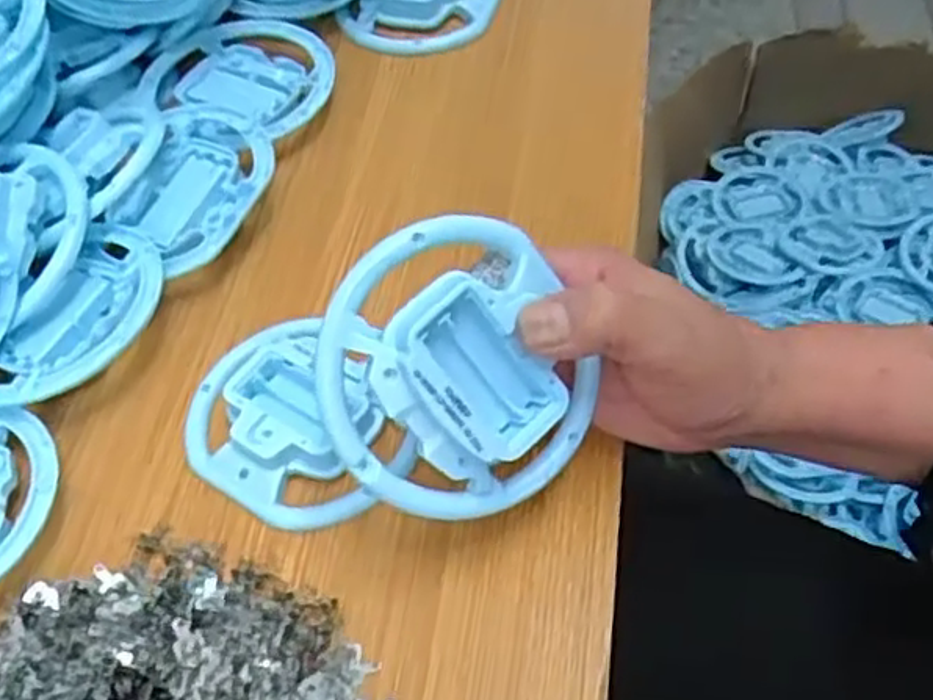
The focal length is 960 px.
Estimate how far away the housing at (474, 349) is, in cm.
32.8
